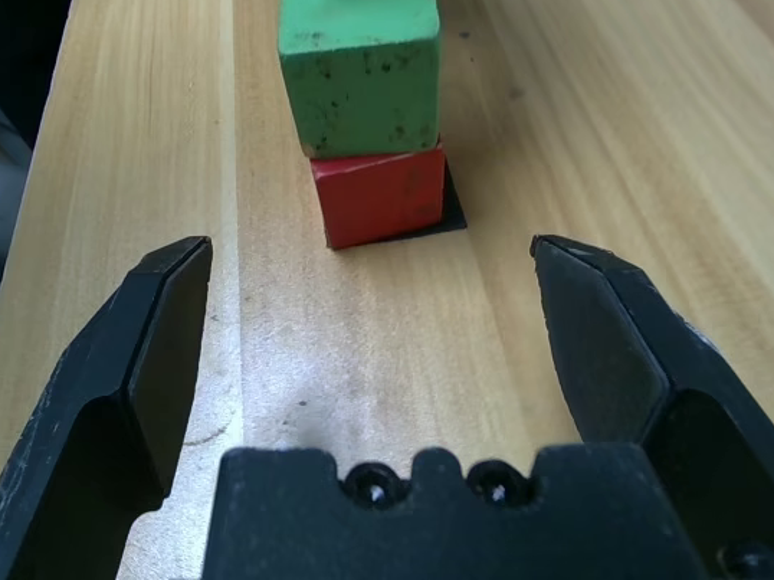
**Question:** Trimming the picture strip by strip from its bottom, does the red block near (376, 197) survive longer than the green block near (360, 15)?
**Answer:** No.

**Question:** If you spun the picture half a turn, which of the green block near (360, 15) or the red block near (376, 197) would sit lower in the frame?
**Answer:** The green block.

